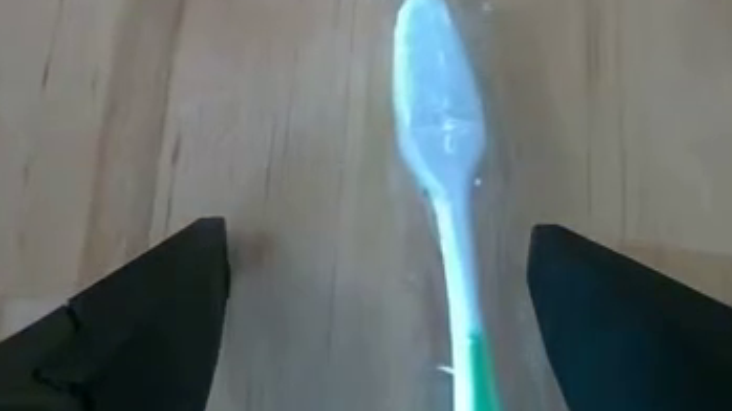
**what depth is the wrapped green-handled toothbrush @ [447, 254] at**
114 mm

**Tell me how far into the scene the surface at [198, 223] sits, measured from the camera.**
103 mm

**Determine whether the surface at [575, 252] is positioned farther from the camera than the surface at [693, 246]. (yes/no)**
no

